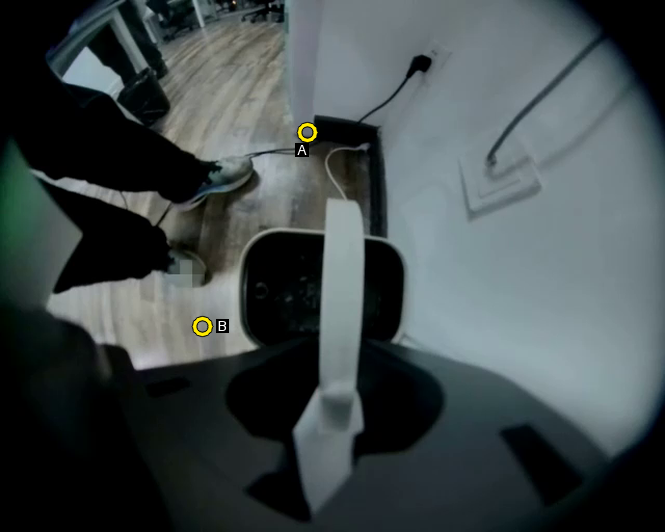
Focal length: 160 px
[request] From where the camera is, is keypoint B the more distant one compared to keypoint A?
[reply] no
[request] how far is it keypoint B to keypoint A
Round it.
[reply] roughly 28 inches
